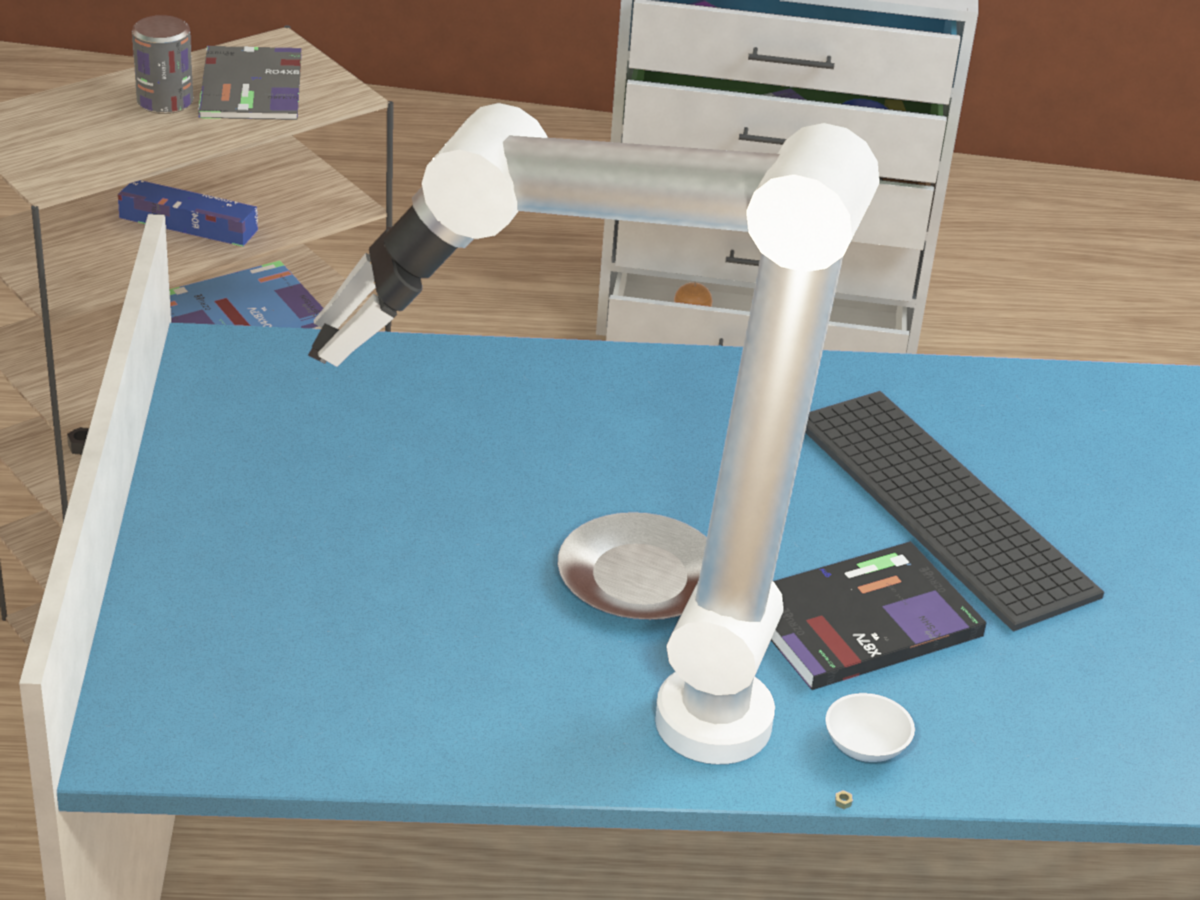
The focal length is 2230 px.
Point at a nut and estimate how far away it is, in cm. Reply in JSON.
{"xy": [845, 797], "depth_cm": 224.5}
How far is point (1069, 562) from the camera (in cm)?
255.5
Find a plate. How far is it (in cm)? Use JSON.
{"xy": [633, 564], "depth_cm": 251.7}
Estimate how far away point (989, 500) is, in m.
2.63
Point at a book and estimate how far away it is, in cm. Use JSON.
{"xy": [869, 615], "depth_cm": 244.7}
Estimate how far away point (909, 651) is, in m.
2.42
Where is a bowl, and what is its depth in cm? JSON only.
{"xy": [869, 727], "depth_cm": 232.8}
